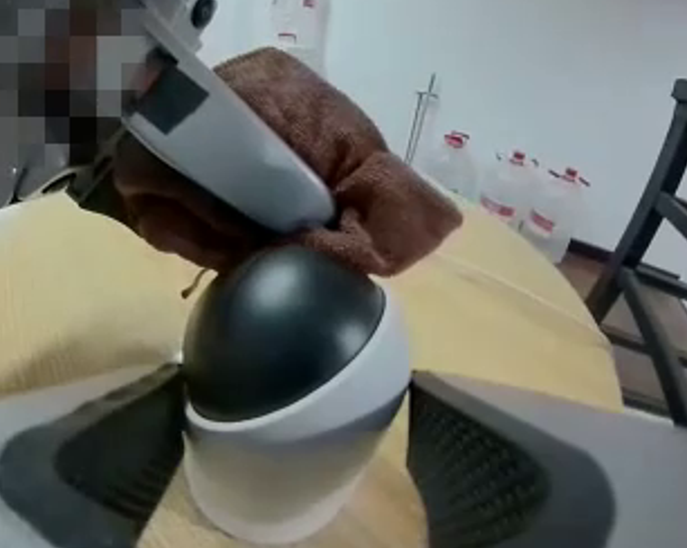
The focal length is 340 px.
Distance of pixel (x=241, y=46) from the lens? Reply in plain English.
Pixel (x=241, y=46) appears at a camera distance of 1731 mm.
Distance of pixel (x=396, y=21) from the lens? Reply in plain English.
Pixel (x=396, y=21) appears at a camera distance of 1542 mm.
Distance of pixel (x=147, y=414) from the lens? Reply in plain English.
Pixel (x=147, y=414) appears at a camera distance of 74 mm.
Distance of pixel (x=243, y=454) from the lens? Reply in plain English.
Pixel (x=243, y=454) appears at a camera distance of 85 mm.
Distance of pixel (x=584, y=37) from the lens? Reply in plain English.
Pixel (x=584, y=37) appears at a camera distance of 1319 mm.
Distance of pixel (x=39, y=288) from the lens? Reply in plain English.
Pixel (x=39, y=288) appears at a camera distance of 194 mm.
